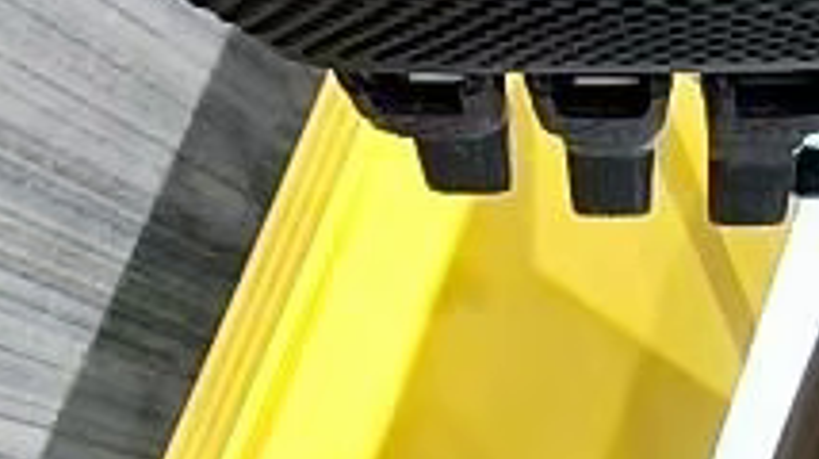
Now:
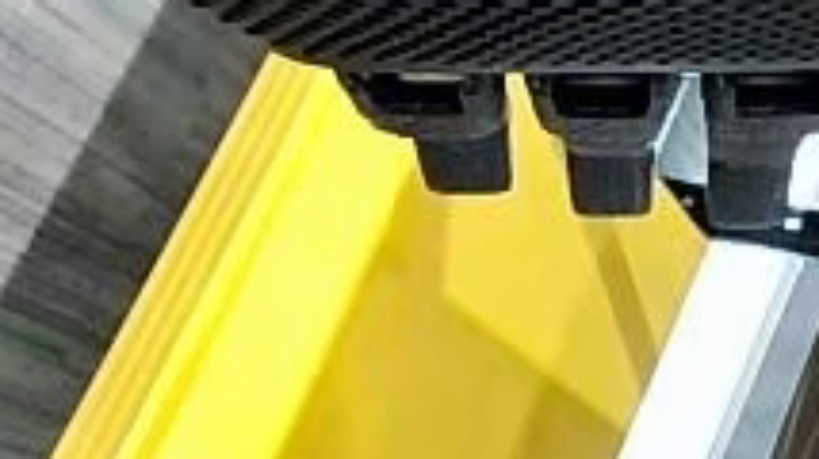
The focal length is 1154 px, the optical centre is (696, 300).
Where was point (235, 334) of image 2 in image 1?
[331, 323]
